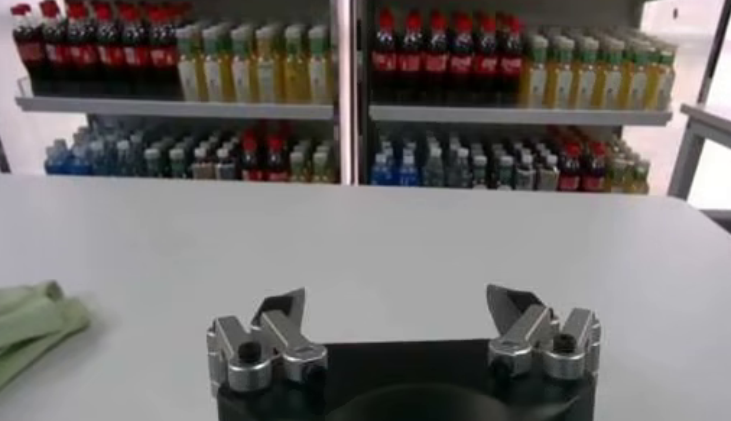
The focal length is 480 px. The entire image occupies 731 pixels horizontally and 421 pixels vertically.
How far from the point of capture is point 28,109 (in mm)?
1453

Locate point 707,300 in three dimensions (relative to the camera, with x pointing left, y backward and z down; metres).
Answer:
(-0.298, -0.388, 0.078)

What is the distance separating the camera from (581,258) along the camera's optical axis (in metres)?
0.454

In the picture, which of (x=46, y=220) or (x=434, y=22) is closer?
(x=46, y=220)

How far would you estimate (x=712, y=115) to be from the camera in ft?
3.487

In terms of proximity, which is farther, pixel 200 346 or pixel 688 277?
pixel 688 277

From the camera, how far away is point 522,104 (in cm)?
136.8

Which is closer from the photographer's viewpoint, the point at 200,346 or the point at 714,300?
the point at 200,346

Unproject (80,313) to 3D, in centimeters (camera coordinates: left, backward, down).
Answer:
(21.4, -37.7, 7.8)

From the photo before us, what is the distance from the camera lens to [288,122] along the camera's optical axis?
5.253ft

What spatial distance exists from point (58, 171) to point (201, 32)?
0.598 m

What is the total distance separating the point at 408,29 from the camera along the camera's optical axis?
133.2 cm

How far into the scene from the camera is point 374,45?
1.332 meters

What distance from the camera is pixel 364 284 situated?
16.33 inches

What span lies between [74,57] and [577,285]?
1481 mm

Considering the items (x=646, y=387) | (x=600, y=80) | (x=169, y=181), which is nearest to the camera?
(x=646, y=387)

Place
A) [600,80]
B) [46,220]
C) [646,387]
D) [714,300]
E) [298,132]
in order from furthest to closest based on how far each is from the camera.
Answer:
1. [298,132]
2. [600,80]
3. [46,220]
4. [714,300]
5. [646,387]

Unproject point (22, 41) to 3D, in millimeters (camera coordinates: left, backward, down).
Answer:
(925, -1396, -456)

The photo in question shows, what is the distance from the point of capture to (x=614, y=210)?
556 mm

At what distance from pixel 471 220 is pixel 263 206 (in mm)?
239

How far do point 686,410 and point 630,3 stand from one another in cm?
164.5

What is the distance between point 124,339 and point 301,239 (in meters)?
0.185

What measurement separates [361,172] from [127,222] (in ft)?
2.952
